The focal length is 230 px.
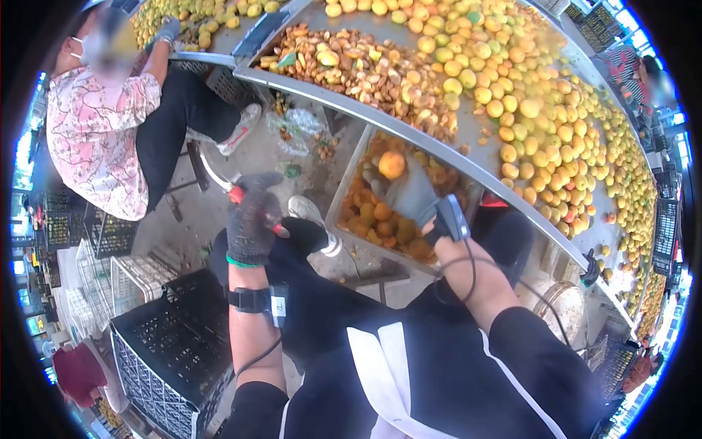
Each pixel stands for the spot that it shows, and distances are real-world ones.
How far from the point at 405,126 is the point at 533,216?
1.108 feet

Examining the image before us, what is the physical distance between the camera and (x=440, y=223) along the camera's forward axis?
0.346 meters

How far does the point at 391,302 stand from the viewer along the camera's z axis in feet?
2.655

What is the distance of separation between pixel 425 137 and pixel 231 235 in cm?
35.4

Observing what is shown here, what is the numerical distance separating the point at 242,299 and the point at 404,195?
12.76 inches

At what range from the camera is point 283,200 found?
837 millimetres

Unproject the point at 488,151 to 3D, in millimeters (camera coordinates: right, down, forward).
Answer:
(305, -155, 431)

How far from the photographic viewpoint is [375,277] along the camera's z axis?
834mm

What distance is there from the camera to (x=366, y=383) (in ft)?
0.555

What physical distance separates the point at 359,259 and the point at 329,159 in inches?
15.61

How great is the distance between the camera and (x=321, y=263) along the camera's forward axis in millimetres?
832

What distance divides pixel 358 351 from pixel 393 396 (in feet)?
0.257

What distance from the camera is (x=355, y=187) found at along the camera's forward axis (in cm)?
60.6

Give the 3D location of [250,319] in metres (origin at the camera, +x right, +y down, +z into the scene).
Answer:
(-0.158, 0.151, 0.290)

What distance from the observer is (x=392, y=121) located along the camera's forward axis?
0.369m

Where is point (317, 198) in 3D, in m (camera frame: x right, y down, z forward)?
(-0.145, -0.081, 0.845)

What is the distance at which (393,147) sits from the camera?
2.029ft
